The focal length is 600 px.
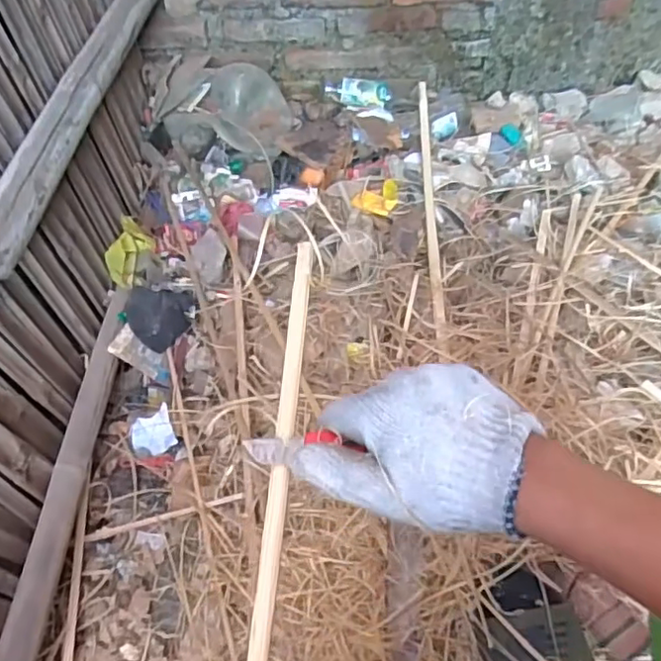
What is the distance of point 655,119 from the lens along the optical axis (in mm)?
1238

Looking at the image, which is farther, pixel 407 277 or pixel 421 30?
pixel 421 30

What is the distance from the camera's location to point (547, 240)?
1.047 m

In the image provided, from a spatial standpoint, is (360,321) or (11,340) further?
(360,321)

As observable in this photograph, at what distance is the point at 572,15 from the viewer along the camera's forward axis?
1198 mm

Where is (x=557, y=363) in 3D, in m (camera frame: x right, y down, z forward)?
(0.340, 0.050, 0.900)

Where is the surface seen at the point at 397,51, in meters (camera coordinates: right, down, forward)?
(0.140, -0.584, 1.262)

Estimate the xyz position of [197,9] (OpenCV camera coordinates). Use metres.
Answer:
(-0.276, -0.667, 1.251)

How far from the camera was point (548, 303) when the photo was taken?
0.961 m

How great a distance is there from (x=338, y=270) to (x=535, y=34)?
0.664 meters

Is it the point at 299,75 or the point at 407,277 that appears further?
the point at 299,75

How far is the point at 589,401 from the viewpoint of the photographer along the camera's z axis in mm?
836

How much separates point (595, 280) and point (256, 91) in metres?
0.766

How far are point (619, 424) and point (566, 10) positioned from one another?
0.848 meters

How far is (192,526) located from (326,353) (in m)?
0.325

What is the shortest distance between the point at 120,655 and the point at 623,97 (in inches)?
53.71

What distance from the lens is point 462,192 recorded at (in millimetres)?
1154

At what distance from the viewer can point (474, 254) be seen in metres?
1.043

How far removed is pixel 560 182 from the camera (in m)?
1.139

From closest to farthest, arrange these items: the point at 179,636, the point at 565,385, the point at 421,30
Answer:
the point at 179,636 → the point at 565,385 → the point at 421,30

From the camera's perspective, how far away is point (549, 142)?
3.991ft

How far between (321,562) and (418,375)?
466mm

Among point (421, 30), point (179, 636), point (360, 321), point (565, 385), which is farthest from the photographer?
point (421, 30)
